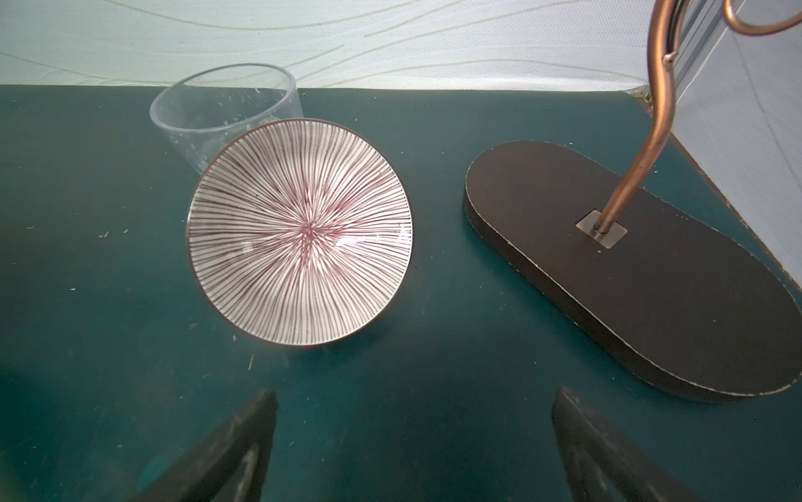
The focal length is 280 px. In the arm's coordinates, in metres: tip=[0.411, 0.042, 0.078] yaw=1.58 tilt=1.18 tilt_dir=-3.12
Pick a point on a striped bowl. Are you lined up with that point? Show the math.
Striped bowl: at (299, 230)
Where the gripper would land if lowered straight down: (413, 439)
Gap right in the picture ≈ -0.066 m
Gap up in the picture ≈ 0.089 m
Picture right, in the arm's axes = (cos(yaw), sin(yaw)) = (cos(1.58), sin(1.58)) = (-0.009, 1.000)
Picture up, in the arm's axes = (-sin(yaw), cos(yaw)) = (-1.000, -0.009)
Move = gap right × picture right + gap up × picture up = -0.066 × (-0.009, 1.000) + 0.089 × (-1.000, -0.009) = (-0.088, -0.067) m
New position = tip + move = (0.411, 0.042) + (-0.088, -0.067) = (0.323, -0.025) m
Length of the move = √((-0.088)² + (-0.067)²) = 0.111 m
Lined up (within 0.02 m)? 0.111 ≥ 0.02, so no
